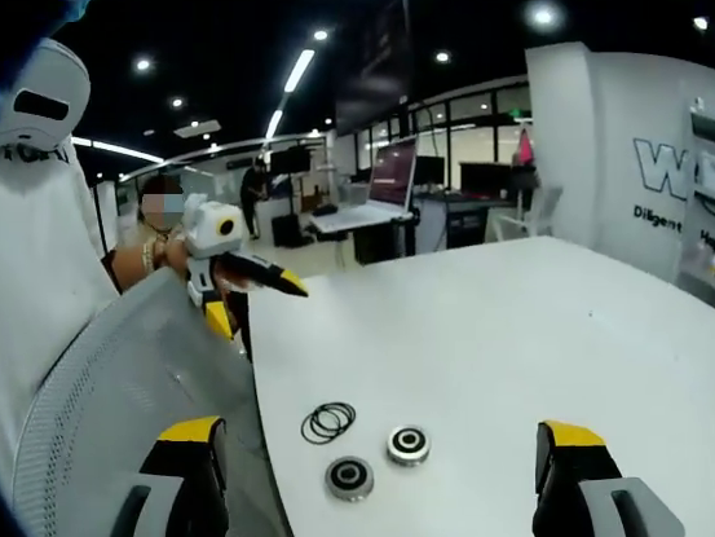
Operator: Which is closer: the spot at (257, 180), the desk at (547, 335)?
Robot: desk at (547, 335)
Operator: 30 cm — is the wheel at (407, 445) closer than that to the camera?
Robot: Yes.
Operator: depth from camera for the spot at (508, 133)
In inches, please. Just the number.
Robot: 107.3
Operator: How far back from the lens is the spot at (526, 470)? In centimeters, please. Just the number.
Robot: 16.4
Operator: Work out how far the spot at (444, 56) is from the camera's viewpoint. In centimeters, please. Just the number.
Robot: 257.1
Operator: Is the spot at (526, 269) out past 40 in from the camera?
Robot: No.
